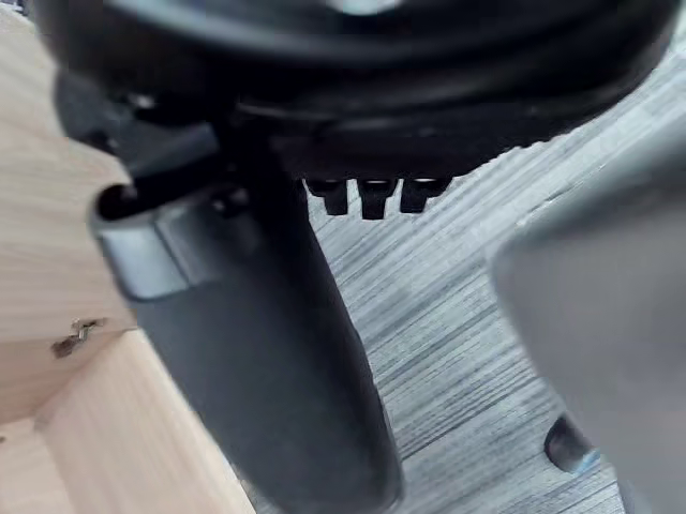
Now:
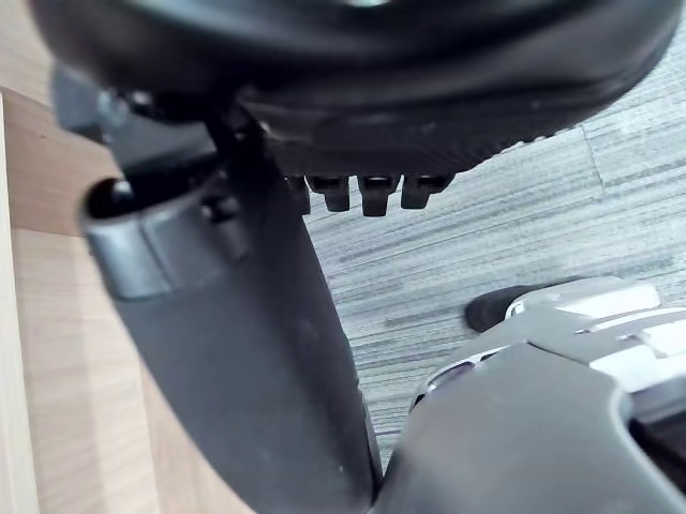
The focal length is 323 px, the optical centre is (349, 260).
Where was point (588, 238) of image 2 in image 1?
[421, 259]
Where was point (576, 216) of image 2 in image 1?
[405, 246]
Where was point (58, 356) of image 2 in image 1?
out of view
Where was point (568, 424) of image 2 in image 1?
out of view
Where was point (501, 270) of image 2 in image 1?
[369, 310]
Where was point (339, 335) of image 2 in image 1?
on the gripper
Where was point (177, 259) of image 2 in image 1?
moved
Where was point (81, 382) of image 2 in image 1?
out of view
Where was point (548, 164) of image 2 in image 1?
hidden
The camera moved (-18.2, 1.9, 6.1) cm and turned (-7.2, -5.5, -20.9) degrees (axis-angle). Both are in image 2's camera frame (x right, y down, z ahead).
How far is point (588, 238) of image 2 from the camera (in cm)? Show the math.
Match in image 1: (421, 259)
Lens distortion: small
With the camera's turn undone = (421, 259) rotated by (7.2, 5.5, 20.9) degrees = (457, 251)
Parallax in x = 457 − 588 = -131 px
Pixels from centre = 457 − 349 = 108 px
Depth = (focal length × move right − pixels from centre × move ahead) / parallax = (323 × (-18.2) − 108 × 6.1) / (-131) = (-5878.6 − 658.8) / (-131) = -6537.4 / (-131) = 49.9 cm
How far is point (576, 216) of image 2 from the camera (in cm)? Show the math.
Match in image 1: (405, 246)
Lens distortion: small
With the camera's turn undone = (405, 246) rotated by (7.2, 5.5, 20.9) degrees = (446, 232)
Parallax in x = 446 − 576 = -130 px
Pixels from centre = 446 − 349 = 97 px
Depth = (focal length × move right − pixels from centre × move ahead) / parallax = (323 × (-18.2) − 97 × 6.1) / (-130) = (-5878.6 − 591.7) / (-130) = -6470.3 / (-130) = 49.8 cm
